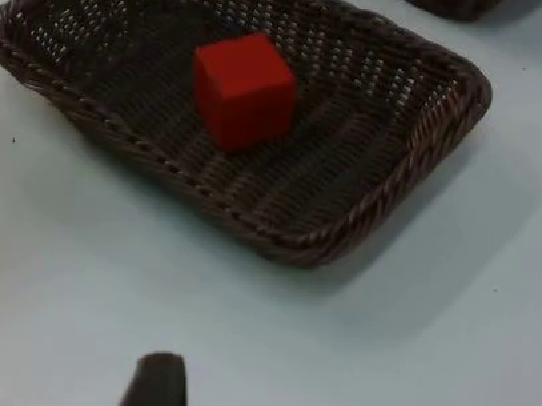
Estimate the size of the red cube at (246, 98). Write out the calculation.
Actual size: about 6.7 cm
Opposite edges: (231, 40), (258, 141)
Size in the image = sqrt((258 - 231)^2 + (141 - 40)^2) = 105 px
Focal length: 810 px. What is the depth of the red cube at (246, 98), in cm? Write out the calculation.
Depth = focal length * actual size / size in the image = 810 * 6.7 / 105 = 51.7 cm
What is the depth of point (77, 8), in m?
0.585
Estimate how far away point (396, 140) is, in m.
0.525
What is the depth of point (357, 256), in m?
0.483
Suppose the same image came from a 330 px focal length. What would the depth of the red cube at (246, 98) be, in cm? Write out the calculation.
Depth = focal length * actual size / size in the image = 330 * 6.7 / 105 = 21.1 cm
